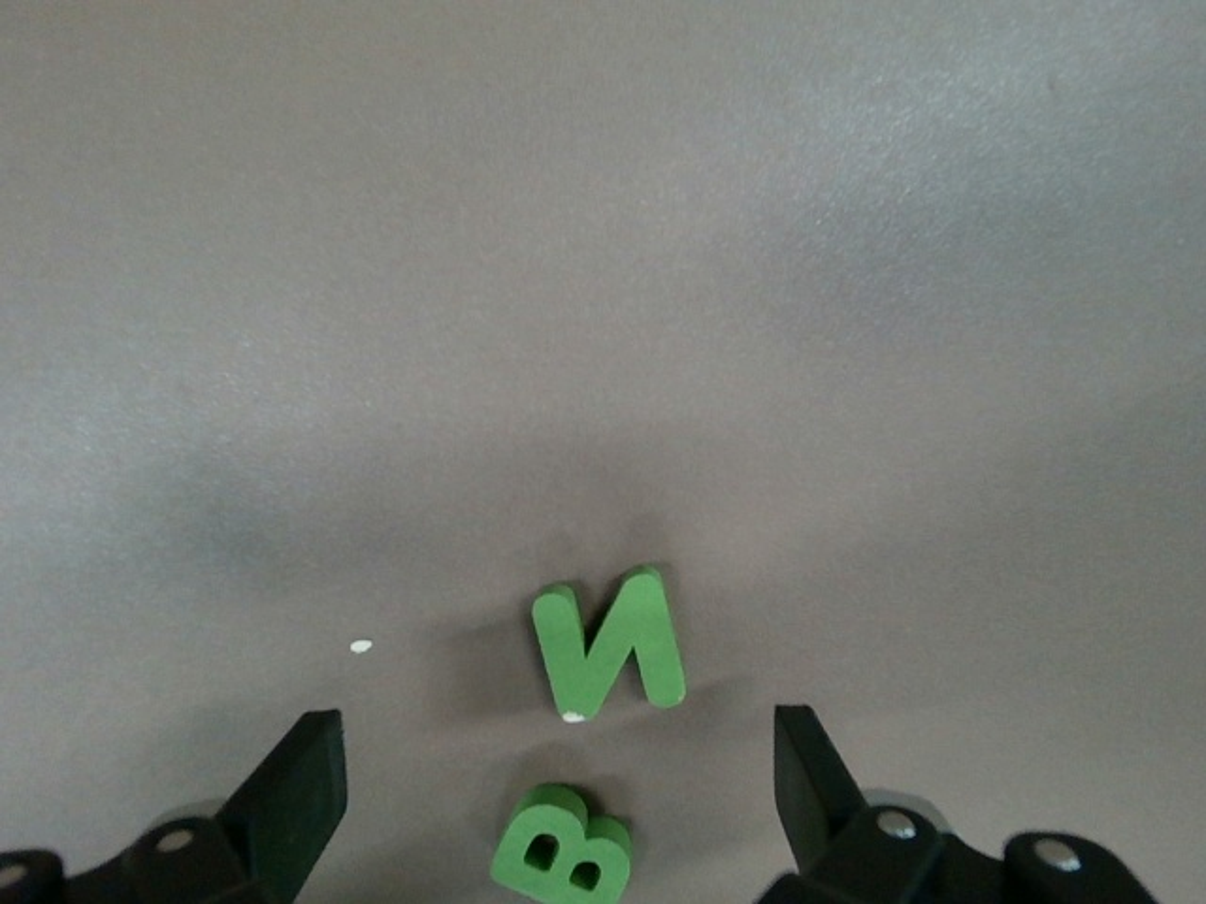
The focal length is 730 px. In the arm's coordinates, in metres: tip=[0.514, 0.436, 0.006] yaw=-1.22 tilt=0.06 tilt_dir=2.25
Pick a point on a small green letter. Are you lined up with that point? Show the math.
Small green letter: at (558, 855)
Spot straight below the gripper: (560, 712)
Error right in the picture: about 0.000 m
Error up in the picture: about -0.036 m
Picture right, in the arm's axes = (cos(yaw), sin(yaw)) = (cos(-1.22), sin(-1.22)) = (0.344, -0.939)
Picture up, in the arm's axes = (-sin(yaw), cos(yaw)) = (0.939, 0.344)
Move = error right * picture right + error up * picture up = 0.000 * (0.344, -0.939) + (-0.036) * (0.939, 0.344) = (-0.034, -0.012) m
Target = tip + move = (0.514, 0.436) + (-0.034, -0.012) = (0.480, 0.424) m
Distance to move = sqrt((-0.034)^2 + (-0.012)^2) = 0.036 m
Lined up (within 0.02 m)? 0.036 >= 0.02, so no
